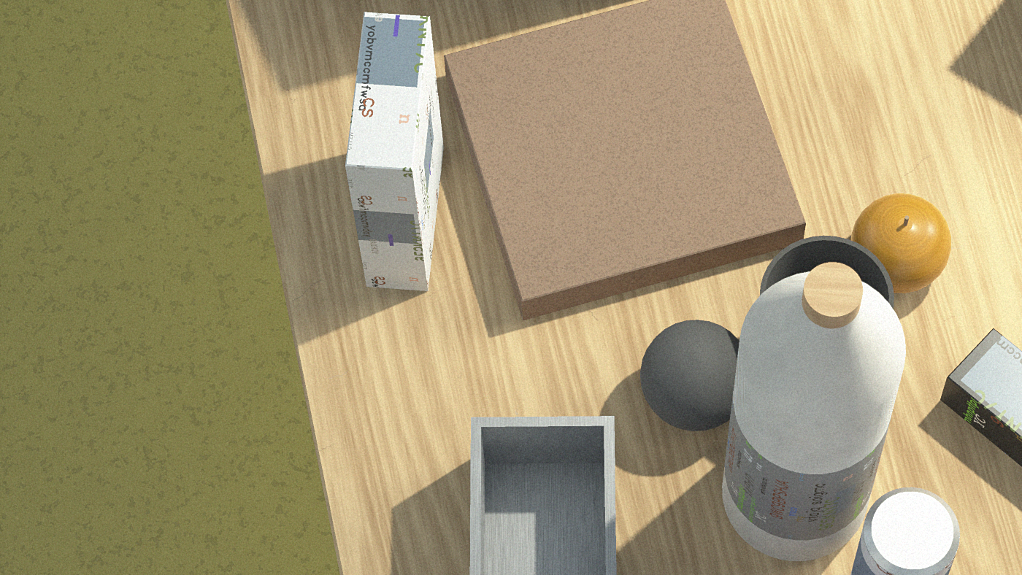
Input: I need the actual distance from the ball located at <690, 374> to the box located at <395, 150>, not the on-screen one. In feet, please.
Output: 0.7 ft
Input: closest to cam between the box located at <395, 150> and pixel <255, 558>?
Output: The box located at <395, 150>
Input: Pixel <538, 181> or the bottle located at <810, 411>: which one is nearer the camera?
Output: The bottle located at <810, 411>
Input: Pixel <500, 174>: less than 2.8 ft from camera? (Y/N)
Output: N
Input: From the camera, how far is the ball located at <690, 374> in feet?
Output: 5.8 ft
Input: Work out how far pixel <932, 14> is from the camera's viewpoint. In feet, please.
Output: 6.3 ft
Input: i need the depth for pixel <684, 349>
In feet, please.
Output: 5.8 ft
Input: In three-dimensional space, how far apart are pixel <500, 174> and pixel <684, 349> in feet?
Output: 0.6 ft
